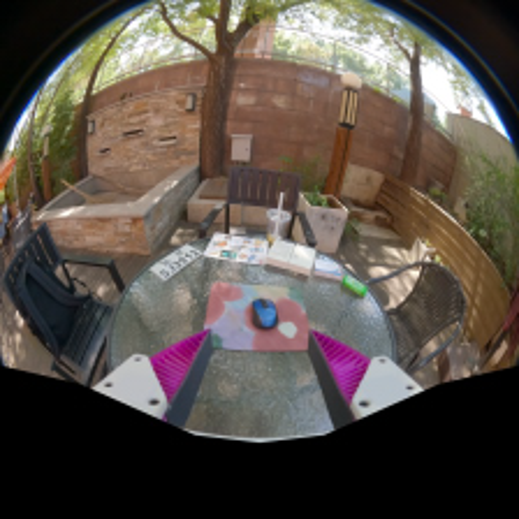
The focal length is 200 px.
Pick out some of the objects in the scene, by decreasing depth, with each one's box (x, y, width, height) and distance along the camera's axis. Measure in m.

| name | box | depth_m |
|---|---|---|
| white square planter | [292, 192, 56, 61] | 1.845 |
| wooden lamp post | [322, 72, 39, 127] | 1.701 |
| black chair | [199, 167, 118, 81] | 1.284 |
| colorful printed paper | [204, 234, 65, 30] | 0.710 |
| open book | [266, 241, 49, 35] | 0.664 |
| floral mouse pad | [204, 283, 104, 69] | 0.487 |
| blue computer mouse | [253, 299, 25, 30] | 0.456 |

